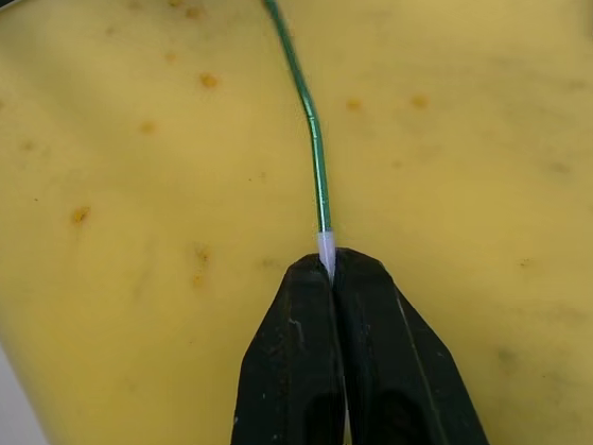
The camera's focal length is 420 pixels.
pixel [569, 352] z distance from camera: 0.092 m
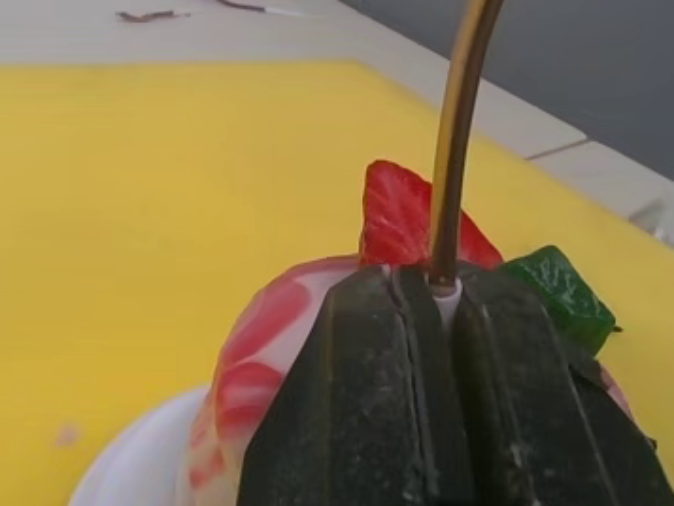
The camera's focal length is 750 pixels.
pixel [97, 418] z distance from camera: 0.182 m
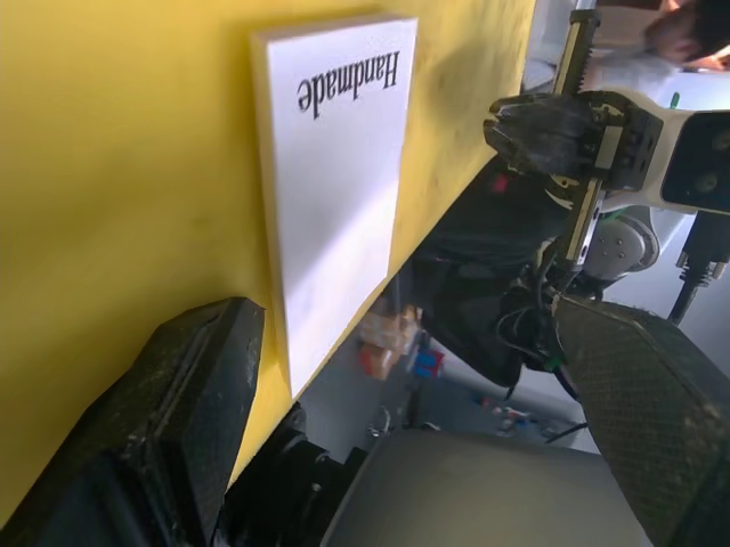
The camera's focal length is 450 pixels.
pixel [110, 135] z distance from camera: 0.061 m
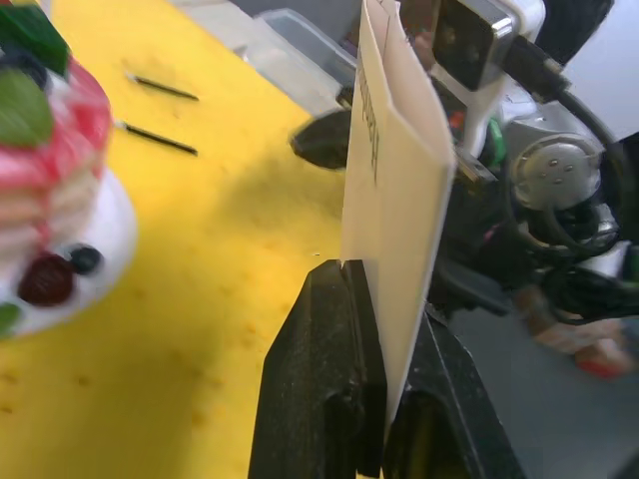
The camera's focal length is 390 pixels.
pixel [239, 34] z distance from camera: 0.493 m
